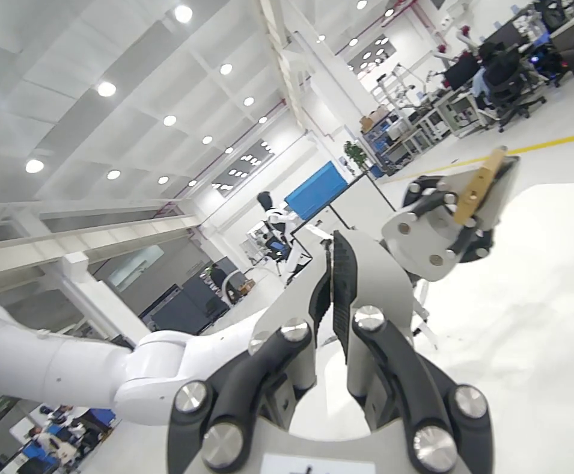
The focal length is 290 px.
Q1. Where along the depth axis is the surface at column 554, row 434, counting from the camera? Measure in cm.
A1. Around 20 cm

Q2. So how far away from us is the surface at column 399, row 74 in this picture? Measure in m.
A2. Around 5.92 m

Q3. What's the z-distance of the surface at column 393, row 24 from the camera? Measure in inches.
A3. Around 236 in

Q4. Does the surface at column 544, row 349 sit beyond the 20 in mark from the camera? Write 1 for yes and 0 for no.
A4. 0

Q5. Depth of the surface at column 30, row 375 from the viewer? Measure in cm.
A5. Around 40 cm

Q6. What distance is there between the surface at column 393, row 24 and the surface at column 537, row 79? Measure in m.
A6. Around 3.76 m

